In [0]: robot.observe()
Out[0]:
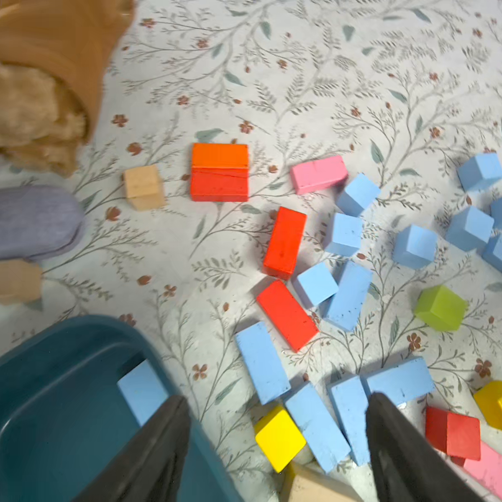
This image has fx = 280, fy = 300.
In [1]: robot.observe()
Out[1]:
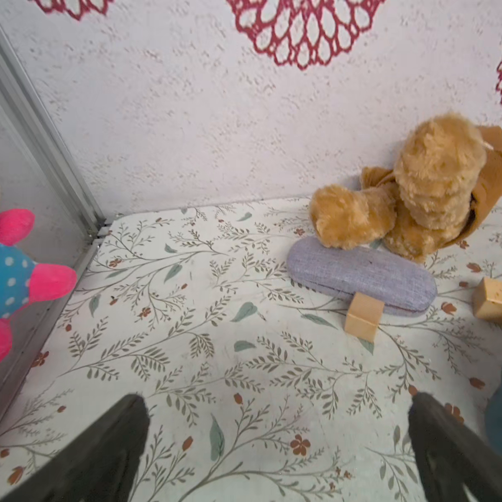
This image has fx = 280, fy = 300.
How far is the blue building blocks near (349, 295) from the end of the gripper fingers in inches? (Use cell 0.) 7.5 inches.
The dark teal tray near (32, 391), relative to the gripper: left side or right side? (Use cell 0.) Left.
